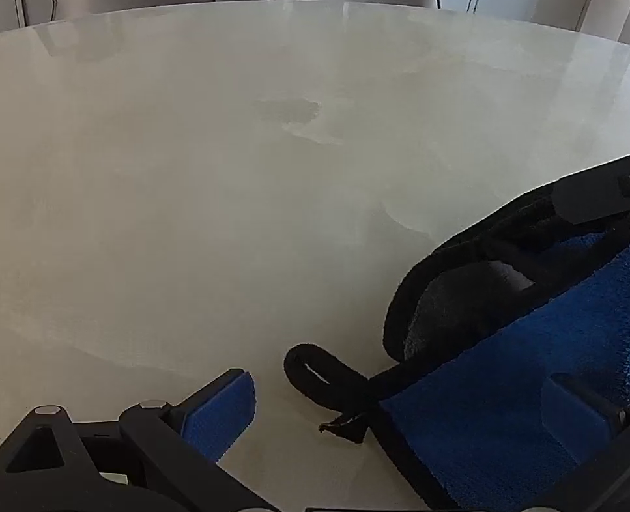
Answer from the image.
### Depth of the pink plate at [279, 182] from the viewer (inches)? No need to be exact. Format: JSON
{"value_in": null}

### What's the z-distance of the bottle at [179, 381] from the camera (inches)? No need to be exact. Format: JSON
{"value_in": null}

### What distance is the counter at [200, 187] from the camera at (inches)? No need to be exact. Format: JSON
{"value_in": 11}

### Distance from point [455, 376] to point [309, 112] (inches)? No need to be exact. Format: JSON
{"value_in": 9}

